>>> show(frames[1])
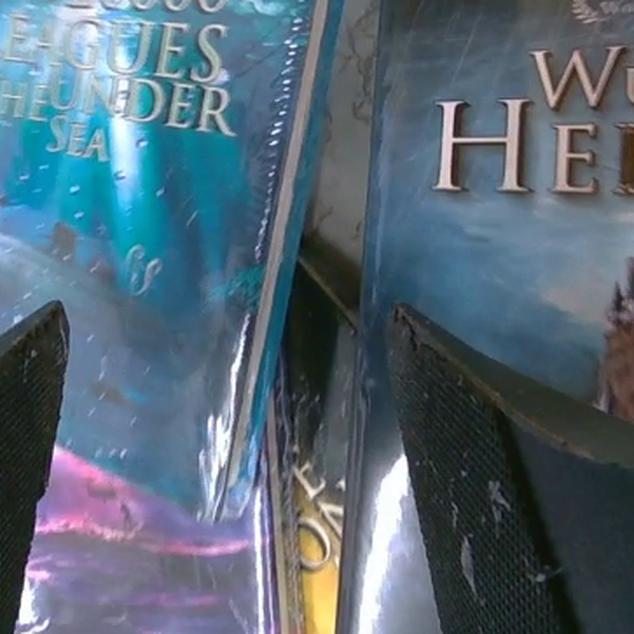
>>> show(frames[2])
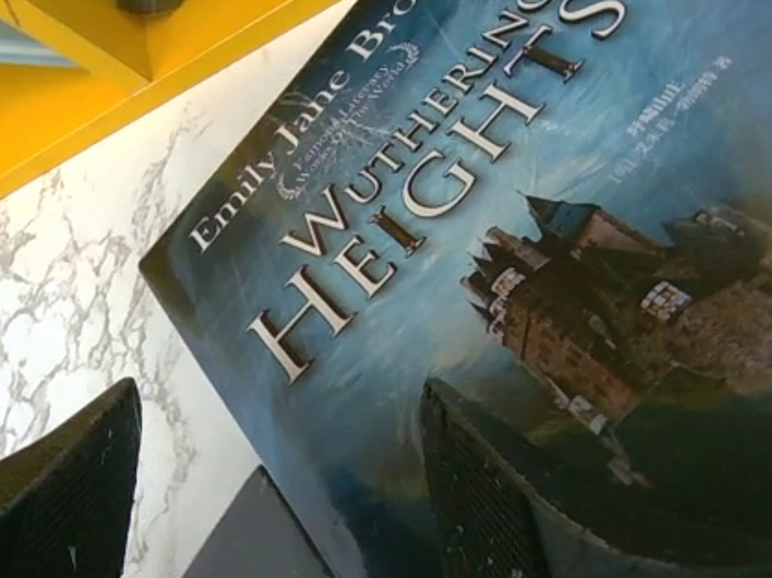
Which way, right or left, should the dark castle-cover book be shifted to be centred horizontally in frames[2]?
left
